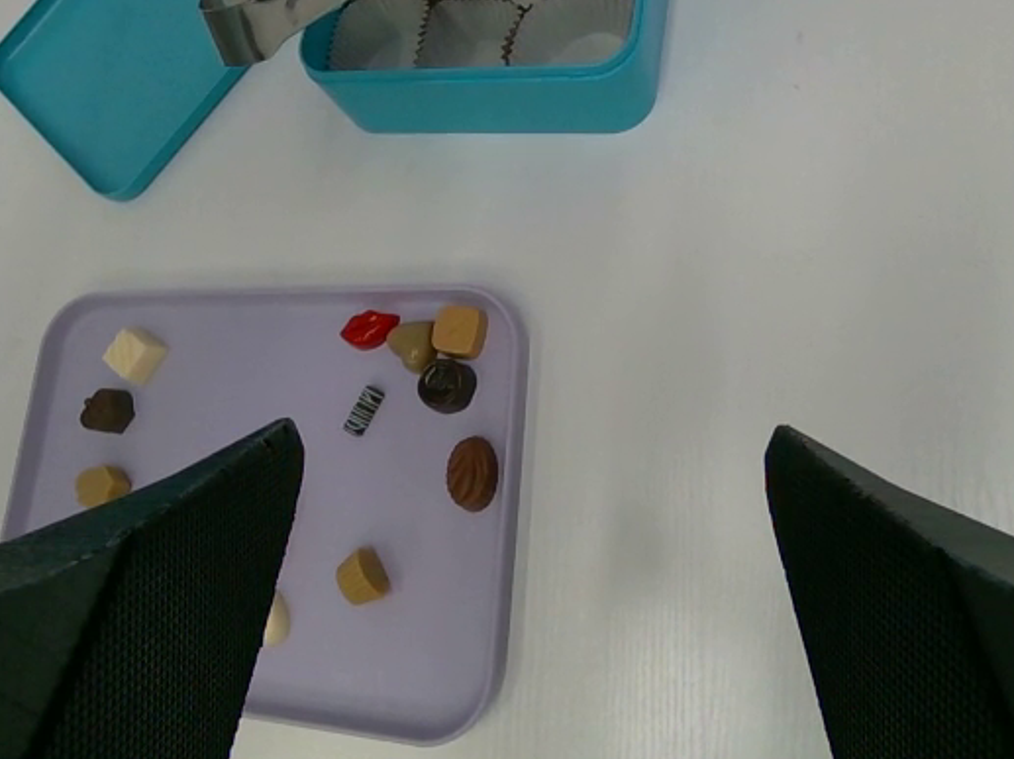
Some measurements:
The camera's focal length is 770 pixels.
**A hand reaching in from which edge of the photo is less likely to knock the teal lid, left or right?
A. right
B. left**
A

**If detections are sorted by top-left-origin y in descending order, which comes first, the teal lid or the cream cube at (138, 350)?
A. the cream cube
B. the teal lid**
A

